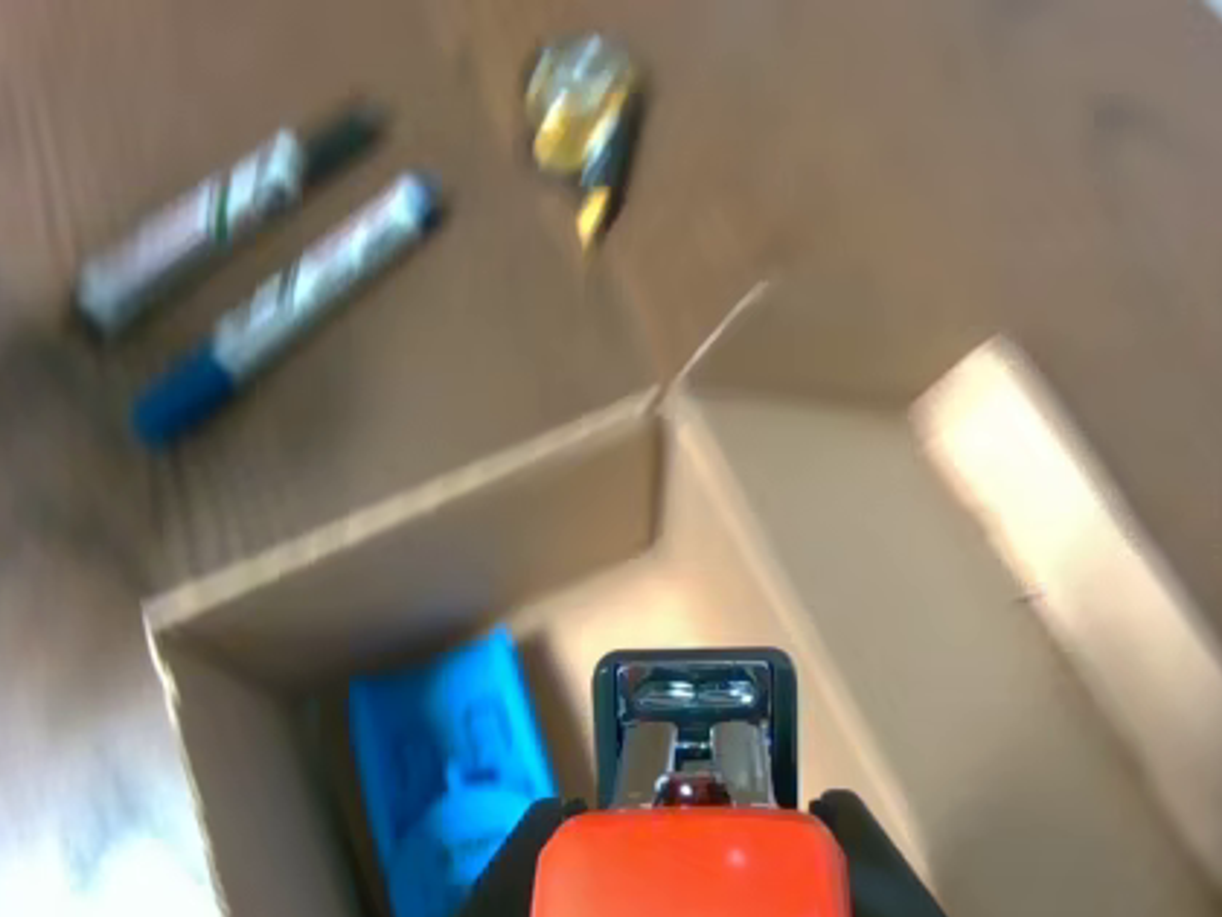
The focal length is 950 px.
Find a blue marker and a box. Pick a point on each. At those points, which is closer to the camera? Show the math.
Blue marker: at (260, 330), depth ~ 33.8 cm
Box: at (842, 505), depth ~ 27.8 cm
Depths: 27.8 < 33.8
Closer to the camera: box
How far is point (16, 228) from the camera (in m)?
0.365
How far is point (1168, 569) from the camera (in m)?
0.341
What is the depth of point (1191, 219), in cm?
39.9
